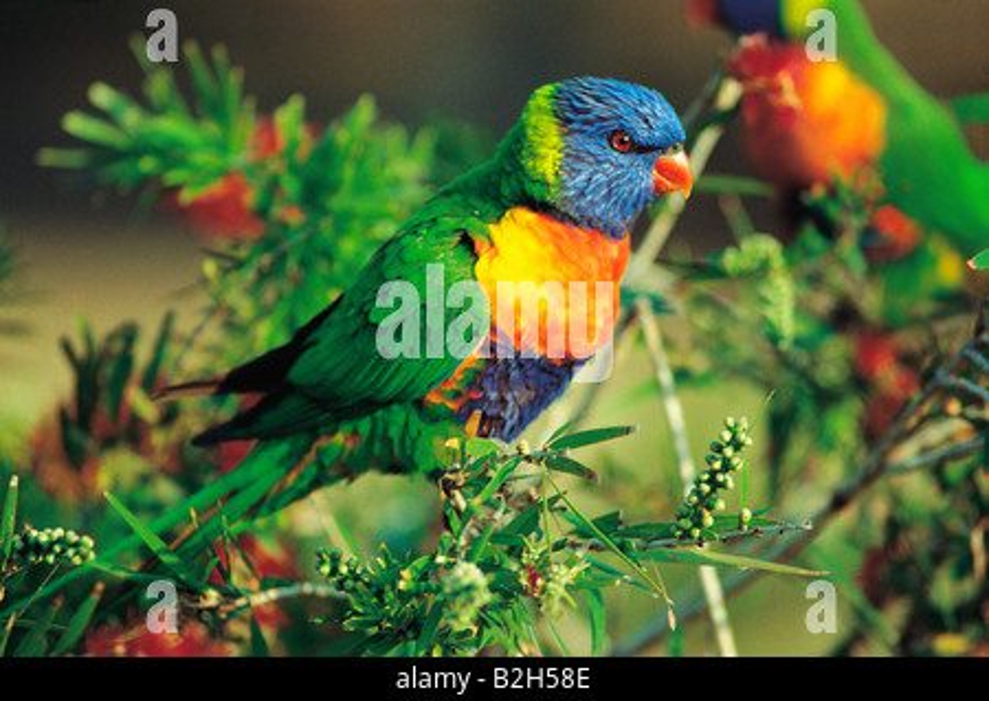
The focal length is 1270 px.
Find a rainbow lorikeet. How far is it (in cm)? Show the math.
Pixel: (434, 284)
Endpoints: (245, 495), (675, 117)
Size in the image = sqrt((675 - 245)**2 + (495 - 117)**2) = 573 px
Actual size ~ 19.6 cm
Distance = focal length * actual size / size in the image = 1270 * 19.6 / 573 = 43.4 cm
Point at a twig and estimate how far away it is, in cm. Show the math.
Pixel: (684, 471)
Endpoints: (645, 299), (728, 655)
Size in the image = sqrt((728 - 645)**2 + (655 - 299)**2) = 366 px
Actual size ~ 12.9 cm
Distance = focal length * actual size / size in the image = 1270 * 12.9 / 366 = 44.8 cm
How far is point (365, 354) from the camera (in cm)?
43.0
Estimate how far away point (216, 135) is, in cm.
53.8
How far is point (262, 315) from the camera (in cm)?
52.2
